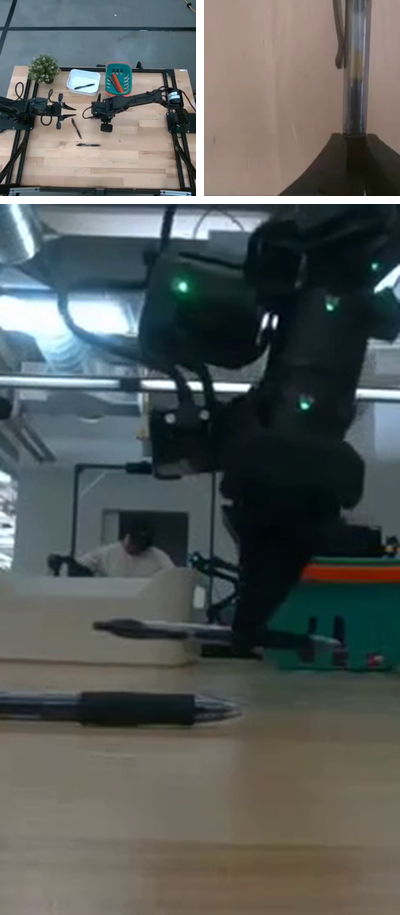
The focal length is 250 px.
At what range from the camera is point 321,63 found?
0.121 metres

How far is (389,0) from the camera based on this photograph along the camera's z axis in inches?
4.56

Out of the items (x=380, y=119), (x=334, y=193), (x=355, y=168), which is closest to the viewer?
(x=334, y=193)

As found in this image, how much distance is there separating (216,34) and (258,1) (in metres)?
0.025

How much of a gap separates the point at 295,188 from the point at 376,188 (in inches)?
1.14

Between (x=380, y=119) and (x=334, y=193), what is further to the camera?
(x=380, y=119)

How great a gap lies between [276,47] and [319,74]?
0.078 ft

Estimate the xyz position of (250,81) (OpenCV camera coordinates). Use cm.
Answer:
(-2.4, -0.8, 12.5)

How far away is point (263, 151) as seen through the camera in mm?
128

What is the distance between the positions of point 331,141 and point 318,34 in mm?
52

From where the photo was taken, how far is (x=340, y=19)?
11.8 cm

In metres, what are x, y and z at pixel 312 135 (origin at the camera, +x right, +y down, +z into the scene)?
(0.005, 0.019, 0.125)

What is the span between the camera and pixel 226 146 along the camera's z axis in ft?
0.423

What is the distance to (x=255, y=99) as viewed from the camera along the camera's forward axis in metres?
0.126

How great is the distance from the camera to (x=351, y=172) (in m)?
0.095

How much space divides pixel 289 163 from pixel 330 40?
0.210 ft

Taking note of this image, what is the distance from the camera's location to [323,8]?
0.390 ft

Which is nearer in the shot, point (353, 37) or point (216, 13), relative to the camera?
point (353, 37)

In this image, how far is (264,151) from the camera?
0.419 ft

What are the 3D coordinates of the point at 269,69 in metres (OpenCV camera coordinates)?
(-0.015, -0.013, 0.124)

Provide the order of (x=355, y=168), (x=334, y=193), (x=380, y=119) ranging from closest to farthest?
1. (x=334, y=193)
2. (x=355, y=168)
3. (x=380, y=119)

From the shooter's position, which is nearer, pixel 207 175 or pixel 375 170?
pixel 375 170
